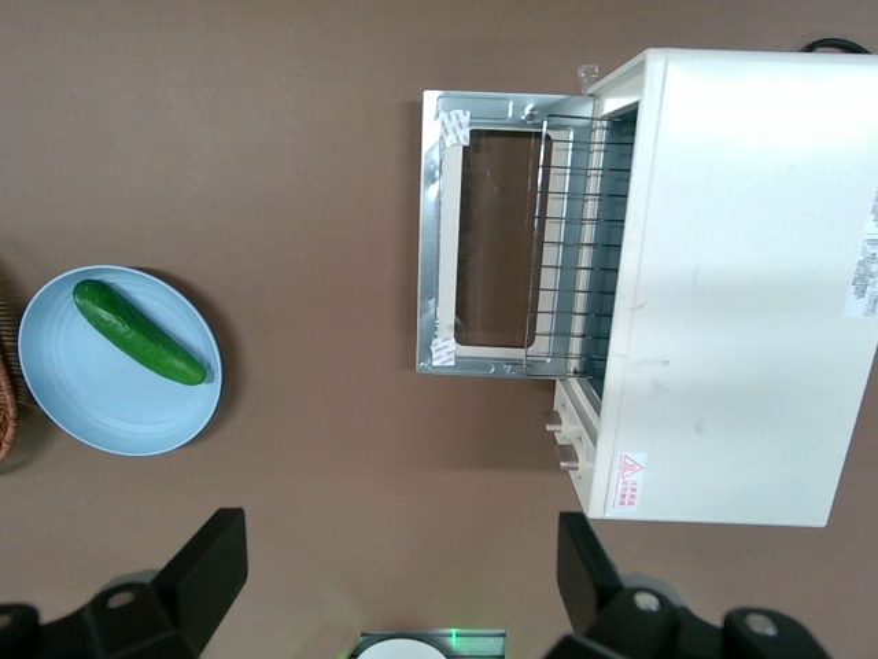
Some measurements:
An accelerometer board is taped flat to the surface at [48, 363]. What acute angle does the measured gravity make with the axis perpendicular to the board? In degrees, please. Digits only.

24

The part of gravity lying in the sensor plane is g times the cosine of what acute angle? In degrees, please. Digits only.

74

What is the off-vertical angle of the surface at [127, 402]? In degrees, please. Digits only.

89

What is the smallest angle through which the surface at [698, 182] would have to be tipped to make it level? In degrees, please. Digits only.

2

